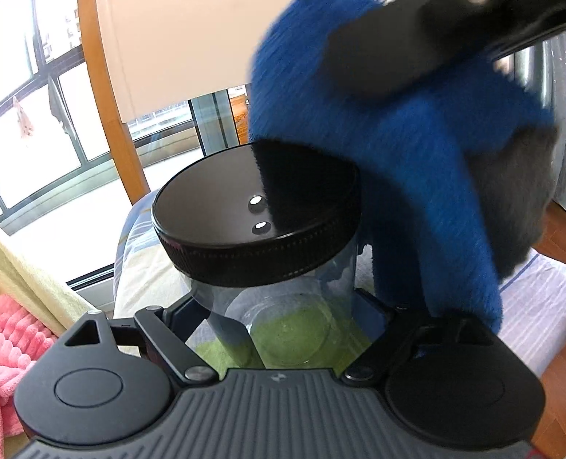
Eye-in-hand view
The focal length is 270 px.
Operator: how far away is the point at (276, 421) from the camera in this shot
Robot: 45mm
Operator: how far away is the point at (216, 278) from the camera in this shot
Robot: 86mm
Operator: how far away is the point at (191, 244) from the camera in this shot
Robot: 81mm
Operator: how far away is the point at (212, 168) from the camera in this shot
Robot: 118mm
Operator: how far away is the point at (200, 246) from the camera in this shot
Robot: 80mm
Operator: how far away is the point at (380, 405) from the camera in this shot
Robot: 48mm
